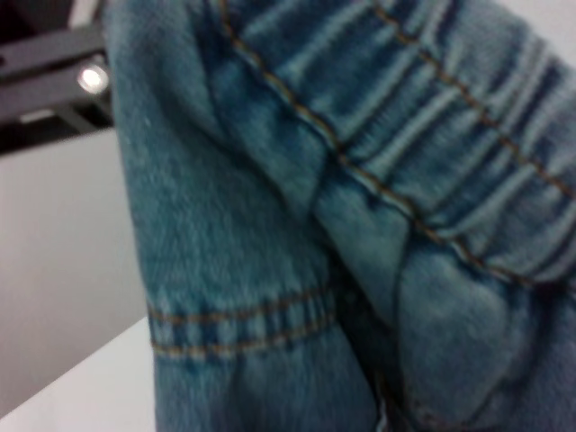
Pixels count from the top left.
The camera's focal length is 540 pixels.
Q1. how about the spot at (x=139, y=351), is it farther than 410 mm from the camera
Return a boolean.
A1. True

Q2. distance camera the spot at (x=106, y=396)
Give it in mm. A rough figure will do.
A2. 588 mm.

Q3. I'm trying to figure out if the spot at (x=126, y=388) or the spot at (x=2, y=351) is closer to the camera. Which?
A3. The spot at (x=126, y=388).

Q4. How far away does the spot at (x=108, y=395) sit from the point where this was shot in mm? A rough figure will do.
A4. 589 mm.

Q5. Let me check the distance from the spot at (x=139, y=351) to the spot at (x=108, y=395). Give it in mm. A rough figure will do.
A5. 66 mm.

